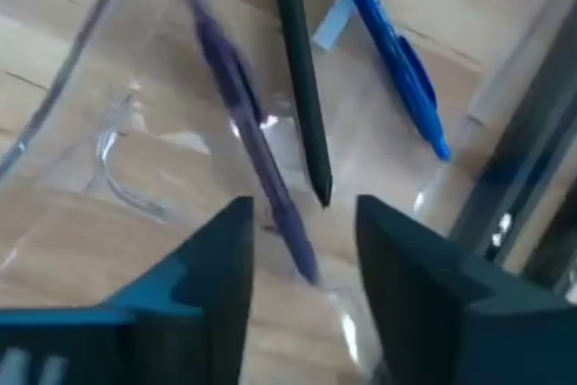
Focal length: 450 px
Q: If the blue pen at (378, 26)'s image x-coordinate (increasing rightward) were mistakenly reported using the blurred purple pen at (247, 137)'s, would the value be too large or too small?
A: too small
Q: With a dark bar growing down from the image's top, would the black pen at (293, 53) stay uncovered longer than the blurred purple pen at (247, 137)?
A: no
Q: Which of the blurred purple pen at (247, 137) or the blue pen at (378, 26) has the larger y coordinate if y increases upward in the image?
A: the blue pen
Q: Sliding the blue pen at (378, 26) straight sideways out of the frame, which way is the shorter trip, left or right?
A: right
